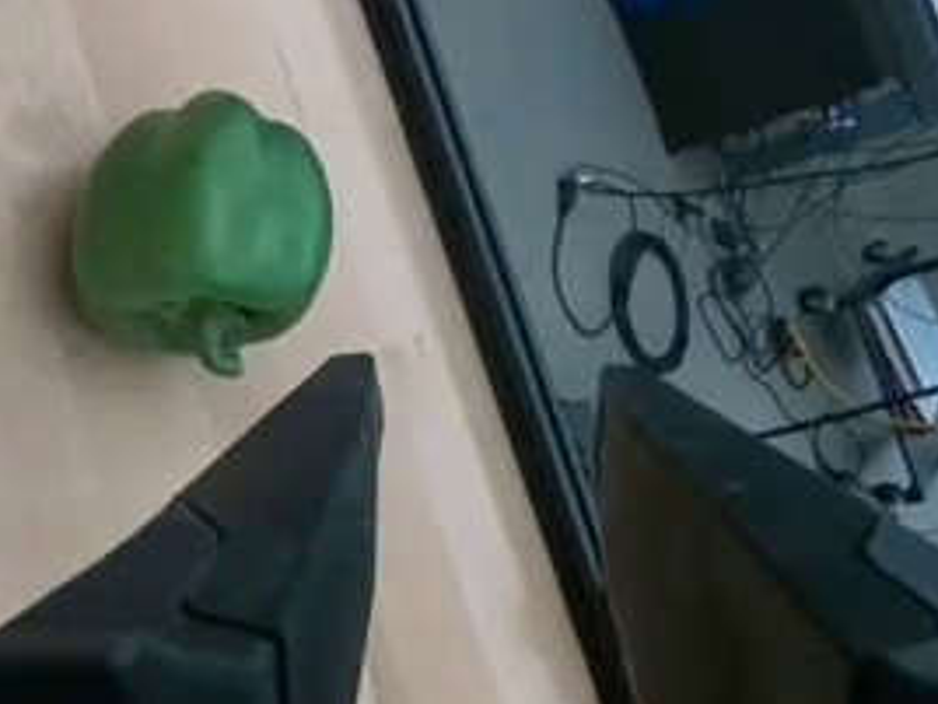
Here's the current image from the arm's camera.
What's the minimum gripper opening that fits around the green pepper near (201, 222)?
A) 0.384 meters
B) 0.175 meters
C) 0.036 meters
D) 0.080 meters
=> D
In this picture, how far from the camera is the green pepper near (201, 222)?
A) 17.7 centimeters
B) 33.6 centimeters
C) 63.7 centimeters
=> B
